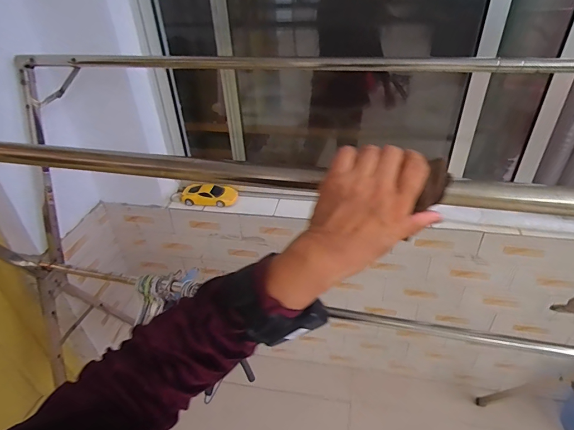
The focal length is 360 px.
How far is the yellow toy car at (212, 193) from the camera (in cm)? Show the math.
Edge pixels: (180, 193), (238, 196)
Physical size ≈ 20.4 cm
Apparent size = √((238 − 180)² + (196 − 193)²) = 58 px
Distance from the camera = focal length × physical size / apparent size = 360 × 20.4 / 58 = 126.6 cm
